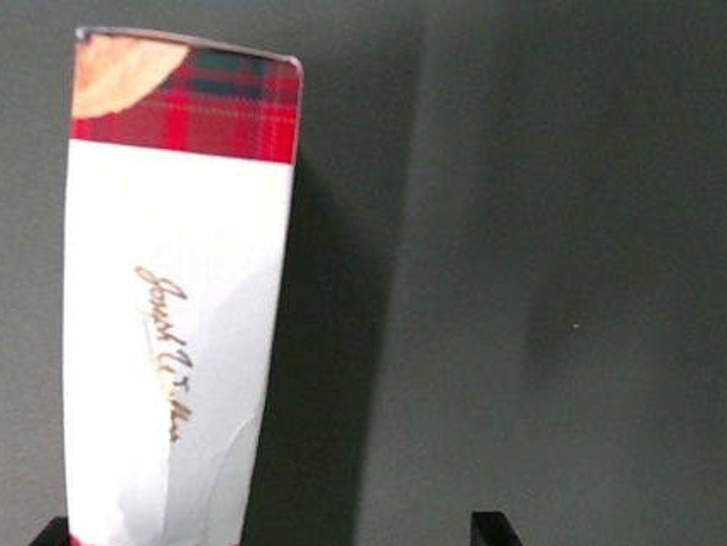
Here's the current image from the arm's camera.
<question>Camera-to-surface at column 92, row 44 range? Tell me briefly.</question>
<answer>Maybe 10.8 centimetres.</answer>
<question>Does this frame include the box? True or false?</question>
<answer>true</answer>
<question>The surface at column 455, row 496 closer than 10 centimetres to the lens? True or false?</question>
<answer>false</answer>
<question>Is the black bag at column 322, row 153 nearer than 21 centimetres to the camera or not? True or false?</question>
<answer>I can't answer that: there isn't a black bag in the photo.</answer>
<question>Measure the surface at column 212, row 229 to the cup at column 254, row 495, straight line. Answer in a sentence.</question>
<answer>I'd need a view that shows the cup, and this one doesn't.</answer>
